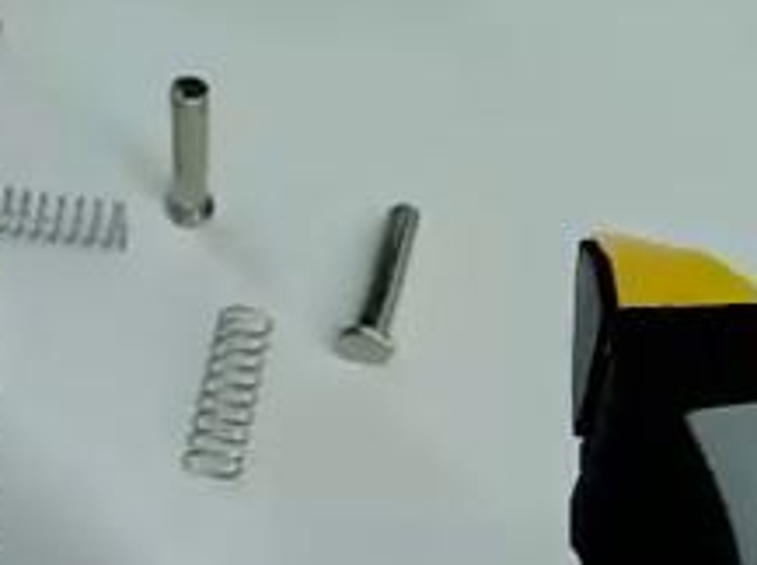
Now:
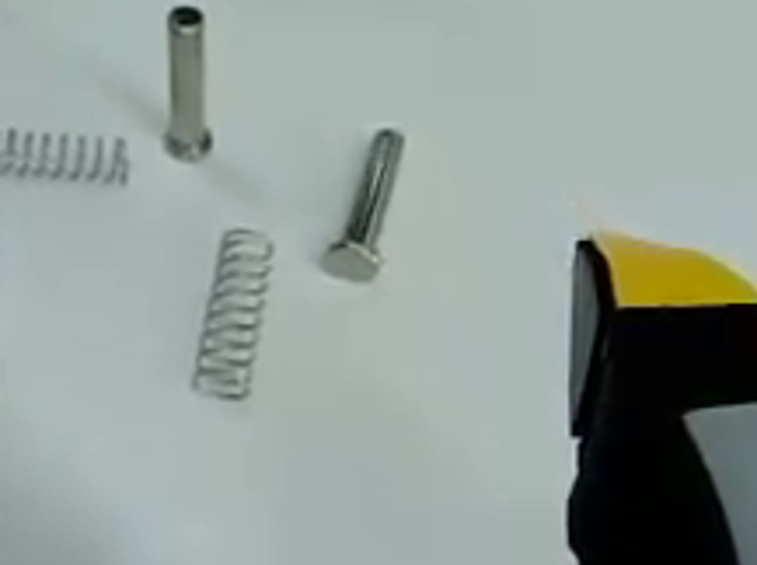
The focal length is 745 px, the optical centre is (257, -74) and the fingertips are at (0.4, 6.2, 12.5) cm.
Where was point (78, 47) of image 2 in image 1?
[81, 97]
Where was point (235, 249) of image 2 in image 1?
[233, 326]
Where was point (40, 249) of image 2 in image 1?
[34, 305]
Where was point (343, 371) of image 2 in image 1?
[348, 447]
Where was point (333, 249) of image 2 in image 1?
[343, 334]
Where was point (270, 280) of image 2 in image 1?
[268, 357]
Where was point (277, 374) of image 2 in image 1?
[274, 452]
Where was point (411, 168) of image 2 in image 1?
[425, 240]
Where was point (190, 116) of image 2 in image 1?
[192, 182]
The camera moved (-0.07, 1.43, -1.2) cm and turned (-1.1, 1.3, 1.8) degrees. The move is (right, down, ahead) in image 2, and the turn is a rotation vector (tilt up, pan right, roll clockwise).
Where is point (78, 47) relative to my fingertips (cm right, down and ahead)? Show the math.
Same point in image 1: (81, 97)
Lens distortion: small
Without the rotation = (81, 97) rotated by (1.1, -1.3, -1.8) degrees = (69, 89)
Disparity in y = 89 − 47 = 42 px
Pixels from centre = 89 − (-74) = 163 px
Depth = (focal length × move down − pixels from centre × move ahead) / disparity = (745 × 1.43 − 163 × (-1.2)) / 42 = (1065.35 − (-195.6)) / 42 = 1260.95 / 42 = 30.0 cm
Right of the camera ≈ -7.5 cm
Down from the camera ≈ 5.0 cm
From the fingertips = (right, down, depth) − fingertips = (-7.5, 5.0, 30.0) − (0.4, 6.2, 12.5) = (-7.9, -1.2, 17.5) cm
Would closing now pinch that exact spot? no
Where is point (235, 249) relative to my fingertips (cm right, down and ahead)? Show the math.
Same point in image 1: (233, 326)
Lens distortion: too large to triangulate
Depth ≈ 21.4 cm
Right of the camera ≈ -0.7 cm
Down from the camera ≈ 10.0 cm
From the fingertips = (right, down, depth) − fingertips = (-0.7, 10.0, 21.4) − (0.4, 6.2, 12.5) = (-1.1, 3.8, 8.9) cm
Would closing now pinch that exact spot? no
